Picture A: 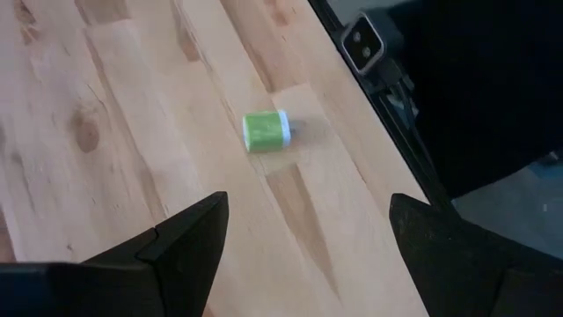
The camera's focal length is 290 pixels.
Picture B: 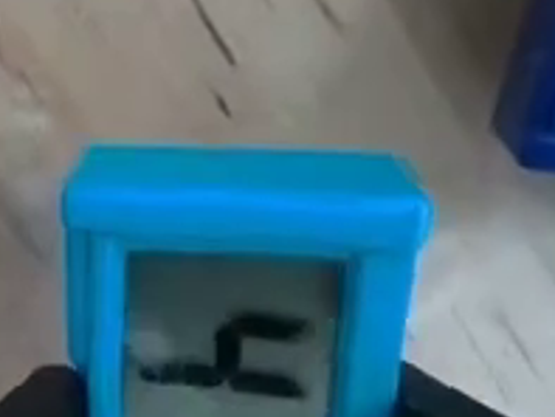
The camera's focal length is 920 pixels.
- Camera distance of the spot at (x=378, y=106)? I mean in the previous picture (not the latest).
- Somewhere near 29.1cm.
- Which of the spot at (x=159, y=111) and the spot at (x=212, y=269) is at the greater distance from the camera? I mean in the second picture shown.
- The spot at (x=159, y=111) is deeper.
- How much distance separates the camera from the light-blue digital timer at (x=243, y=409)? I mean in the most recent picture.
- Close to 9.6cm.
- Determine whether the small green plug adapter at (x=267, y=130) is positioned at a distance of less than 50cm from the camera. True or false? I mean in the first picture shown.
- true
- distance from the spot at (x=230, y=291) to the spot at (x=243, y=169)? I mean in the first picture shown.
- Just about 9.6cm.
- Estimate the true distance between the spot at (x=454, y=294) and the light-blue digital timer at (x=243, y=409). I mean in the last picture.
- Close to 4.6cm.
